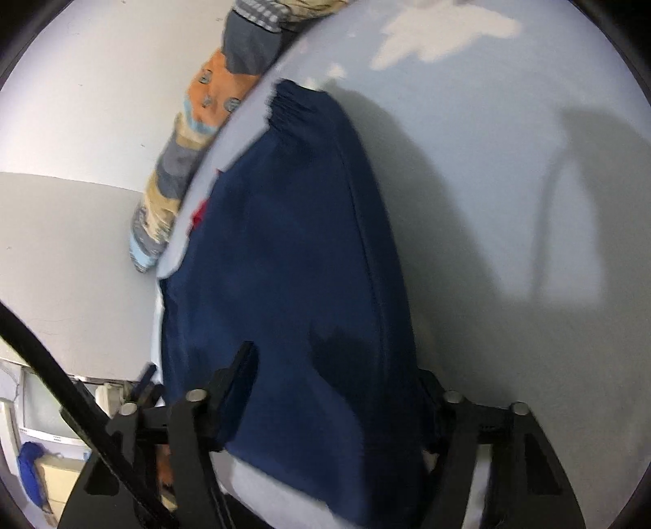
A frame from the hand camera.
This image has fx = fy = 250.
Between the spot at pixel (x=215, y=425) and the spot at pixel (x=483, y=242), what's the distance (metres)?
Best guess: 0.115 metres.
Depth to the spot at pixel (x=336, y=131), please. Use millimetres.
Around 137 millimetres.
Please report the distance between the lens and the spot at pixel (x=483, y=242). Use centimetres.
8.3 centimetres from the camera.
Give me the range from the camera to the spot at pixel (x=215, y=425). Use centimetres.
Its depth is about 6.1 centimetres.
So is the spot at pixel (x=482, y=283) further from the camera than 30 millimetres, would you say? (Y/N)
Y.
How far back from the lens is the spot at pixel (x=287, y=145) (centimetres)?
The spot at pixel (x=287, y=145) sits about 19.1 centimetres away.
